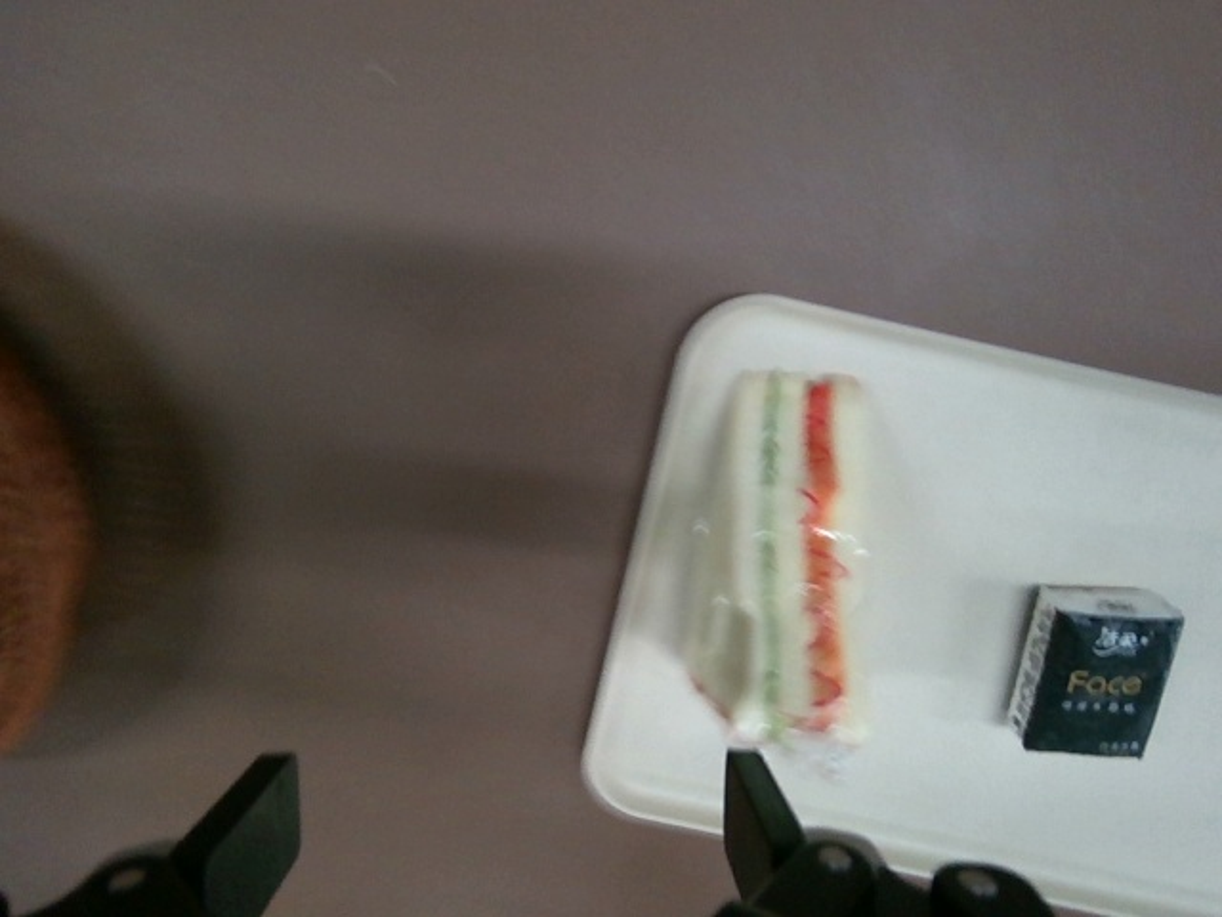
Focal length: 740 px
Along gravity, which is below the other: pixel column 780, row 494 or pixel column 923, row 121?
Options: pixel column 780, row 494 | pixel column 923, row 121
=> pixel column 923, row 121
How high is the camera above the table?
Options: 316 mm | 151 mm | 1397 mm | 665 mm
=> 316 mm
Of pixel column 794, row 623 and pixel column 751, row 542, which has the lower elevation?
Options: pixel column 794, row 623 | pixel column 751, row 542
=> pixel column 751, row 542
